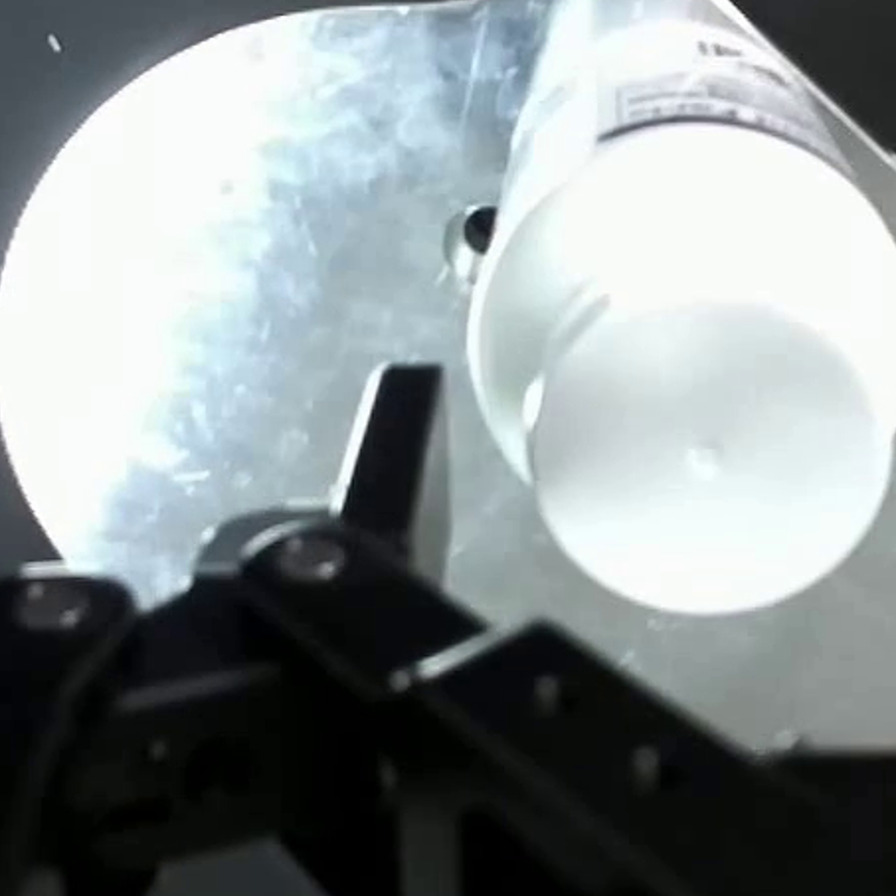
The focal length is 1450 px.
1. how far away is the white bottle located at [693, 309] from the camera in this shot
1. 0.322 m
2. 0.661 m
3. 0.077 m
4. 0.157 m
4
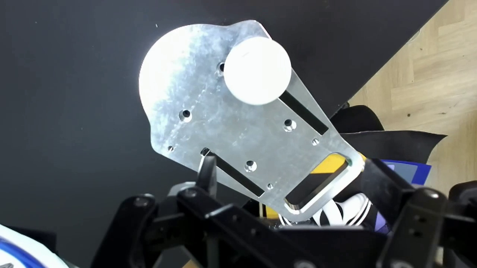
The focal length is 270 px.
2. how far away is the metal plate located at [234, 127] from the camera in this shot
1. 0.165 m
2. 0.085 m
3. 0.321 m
3
